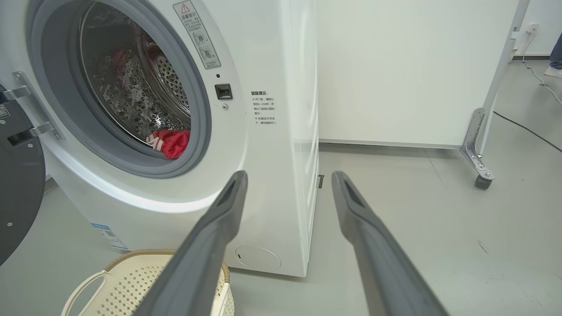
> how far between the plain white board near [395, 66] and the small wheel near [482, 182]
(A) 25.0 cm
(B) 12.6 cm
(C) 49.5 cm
C
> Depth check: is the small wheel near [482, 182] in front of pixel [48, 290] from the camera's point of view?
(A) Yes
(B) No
B
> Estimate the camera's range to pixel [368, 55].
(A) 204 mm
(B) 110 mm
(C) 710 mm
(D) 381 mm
C
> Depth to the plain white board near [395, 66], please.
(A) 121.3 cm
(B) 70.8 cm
B
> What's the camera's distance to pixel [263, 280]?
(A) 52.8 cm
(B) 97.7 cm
A
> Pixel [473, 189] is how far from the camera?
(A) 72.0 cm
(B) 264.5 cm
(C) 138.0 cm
A
